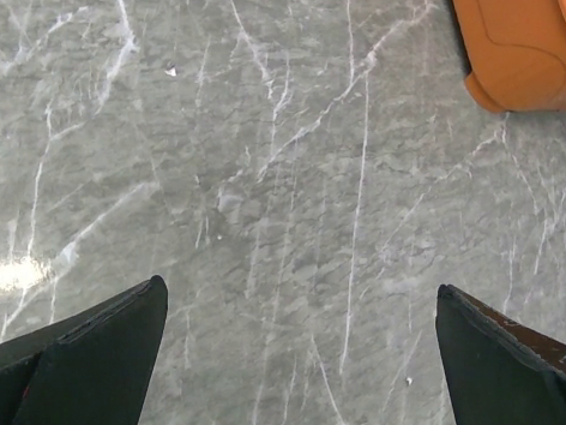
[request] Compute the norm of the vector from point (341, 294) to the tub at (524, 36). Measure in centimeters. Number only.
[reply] 34.5
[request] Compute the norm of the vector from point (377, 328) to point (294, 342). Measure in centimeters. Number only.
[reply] 9.4
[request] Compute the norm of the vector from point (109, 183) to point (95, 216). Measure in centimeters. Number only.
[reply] 3.1
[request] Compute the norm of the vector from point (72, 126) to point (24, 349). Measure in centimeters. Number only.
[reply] 34.7
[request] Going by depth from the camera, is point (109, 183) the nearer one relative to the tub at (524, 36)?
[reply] yes
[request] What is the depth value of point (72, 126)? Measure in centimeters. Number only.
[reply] 40.1
